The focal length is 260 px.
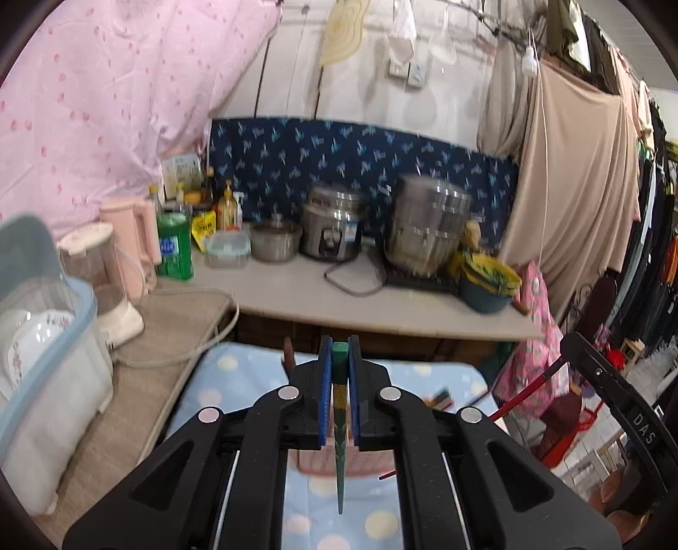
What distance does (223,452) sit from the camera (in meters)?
0.062

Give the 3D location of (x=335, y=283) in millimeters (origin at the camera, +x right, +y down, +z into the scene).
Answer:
(-14, 30, 828)

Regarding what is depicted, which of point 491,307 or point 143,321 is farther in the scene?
point 491,307

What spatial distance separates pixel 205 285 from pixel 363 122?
0.956 meters

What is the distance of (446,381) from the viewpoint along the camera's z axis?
555mm

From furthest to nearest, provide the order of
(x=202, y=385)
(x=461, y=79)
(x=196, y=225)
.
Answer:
(x=461, y=79) → (x=196, y=225) → (x=202, y=385)

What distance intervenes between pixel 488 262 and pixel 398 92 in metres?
0.860

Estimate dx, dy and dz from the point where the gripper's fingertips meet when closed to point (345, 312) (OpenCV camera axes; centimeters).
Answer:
(1.4, 6.9, 57.5)

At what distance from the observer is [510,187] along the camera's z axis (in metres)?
1.000

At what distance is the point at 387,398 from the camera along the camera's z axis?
77 millimetres

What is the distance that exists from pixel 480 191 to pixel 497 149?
0.254 meters

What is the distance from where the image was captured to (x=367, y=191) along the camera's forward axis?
42.98 inches

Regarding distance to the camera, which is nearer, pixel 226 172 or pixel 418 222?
pixel 418 222

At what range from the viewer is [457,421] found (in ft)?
0.212

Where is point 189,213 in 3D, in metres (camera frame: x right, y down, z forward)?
(-0.566, -0.229, 0.846)

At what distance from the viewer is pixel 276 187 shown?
1110 millimetres

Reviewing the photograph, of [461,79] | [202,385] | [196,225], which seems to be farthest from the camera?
[461,79]

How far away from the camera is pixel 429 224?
0.774m

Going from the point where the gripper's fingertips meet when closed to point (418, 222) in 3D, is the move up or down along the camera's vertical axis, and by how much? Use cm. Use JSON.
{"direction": "up", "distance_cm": 19.8}

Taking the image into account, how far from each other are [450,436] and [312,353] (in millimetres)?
829

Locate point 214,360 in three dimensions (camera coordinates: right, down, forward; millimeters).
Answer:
(-279, 192, 511)

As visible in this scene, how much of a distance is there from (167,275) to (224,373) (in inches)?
14.09

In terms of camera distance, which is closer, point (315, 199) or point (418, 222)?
point (418, 222)

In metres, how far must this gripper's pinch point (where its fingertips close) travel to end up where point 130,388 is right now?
0.447

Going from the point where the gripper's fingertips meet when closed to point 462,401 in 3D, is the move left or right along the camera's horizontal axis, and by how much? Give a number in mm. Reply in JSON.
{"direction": "right", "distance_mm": 281}

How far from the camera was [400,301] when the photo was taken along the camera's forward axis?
80.5 centimetres

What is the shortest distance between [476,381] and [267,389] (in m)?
0.503
